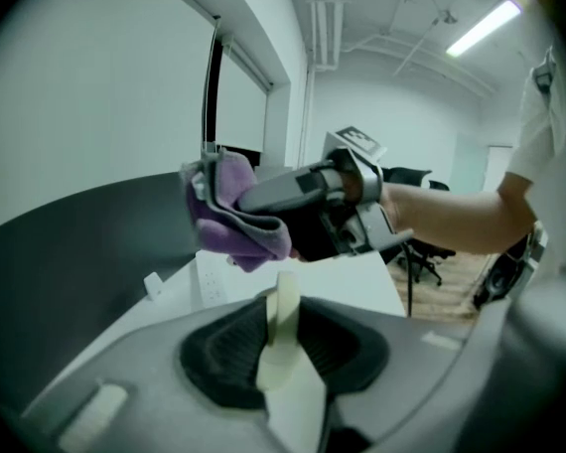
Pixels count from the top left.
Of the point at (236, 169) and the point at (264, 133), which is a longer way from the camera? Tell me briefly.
The point at (264, 133) lies farther out.

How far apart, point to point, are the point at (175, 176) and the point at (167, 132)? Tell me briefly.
It comes to 27.5cm.

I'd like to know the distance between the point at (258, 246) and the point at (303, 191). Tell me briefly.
6.4cm

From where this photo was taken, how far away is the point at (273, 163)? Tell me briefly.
It's 132.9cm away.

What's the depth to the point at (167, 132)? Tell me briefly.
It's roughly 37.1cm from the lens.

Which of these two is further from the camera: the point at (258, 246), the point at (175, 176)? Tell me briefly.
The point at (175, 176).

